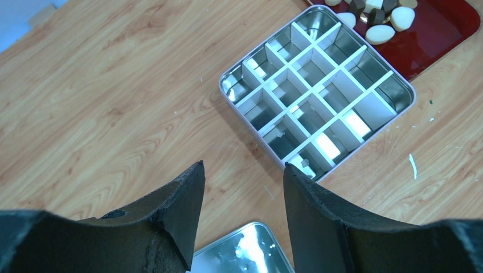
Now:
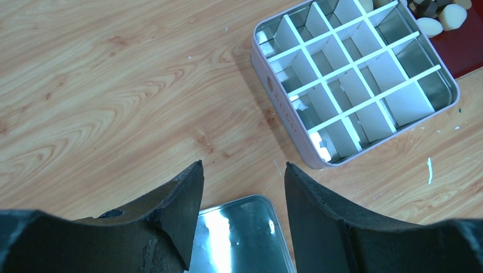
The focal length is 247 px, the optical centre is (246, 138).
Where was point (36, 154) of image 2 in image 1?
hidden
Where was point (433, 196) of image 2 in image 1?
[422, 189]
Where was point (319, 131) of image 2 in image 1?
[299, 152]
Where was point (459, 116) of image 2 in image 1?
[432, 108]
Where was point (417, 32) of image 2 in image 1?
[365, 46]
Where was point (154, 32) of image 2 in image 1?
[142, 97]
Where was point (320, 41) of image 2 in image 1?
[280, 75]
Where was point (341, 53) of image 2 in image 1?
[300, 82]
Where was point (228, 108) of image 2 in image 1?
[216, 149]
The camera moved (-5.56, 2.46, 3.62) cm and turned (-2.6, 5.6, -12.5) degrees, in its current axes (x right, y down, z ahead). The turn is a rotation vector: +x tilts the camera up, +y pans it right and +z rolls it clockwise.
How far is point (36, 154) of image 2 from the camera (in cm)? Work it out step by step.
In image 1: hidden, so can't triangulate
Estimated depth: about 29.9 cm
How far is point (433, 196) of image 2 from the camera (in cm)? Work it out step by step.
In image 1: (422, 189)
Lens distortion: small
Without the rotation = (422, 189) rotated by (2.6, -5.6, 12.5) degrees = (374, 207)
Shift in x = 374 - 433 = -59 px
Pixels from centre = 374 - 246 = 128 px
Depth = (focal length * move right - pixels from centre * move ahead) / shift = (247 * (-5.56) - 128 * 3.62) / (-59) = (-1373.32 - 463.36) / (-59) = -1836.68 / (-59) = 31.1 cm
